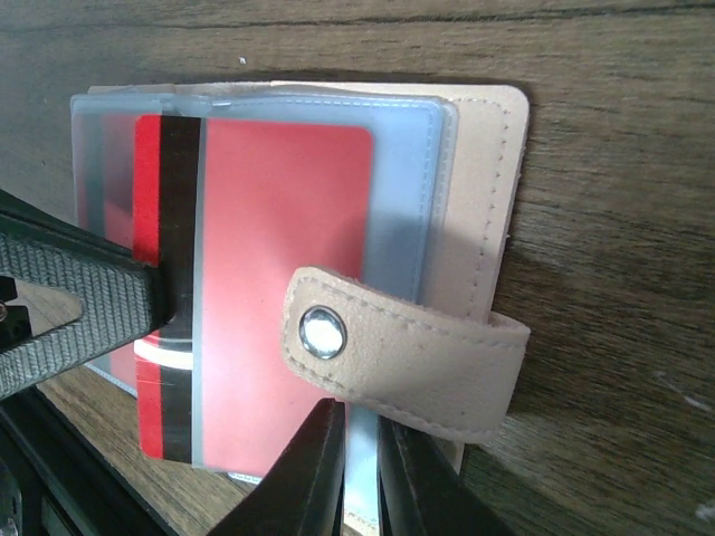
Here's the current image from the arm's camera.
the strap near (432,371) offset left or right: right by 1 centimeter
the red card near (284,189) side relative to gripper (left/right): left
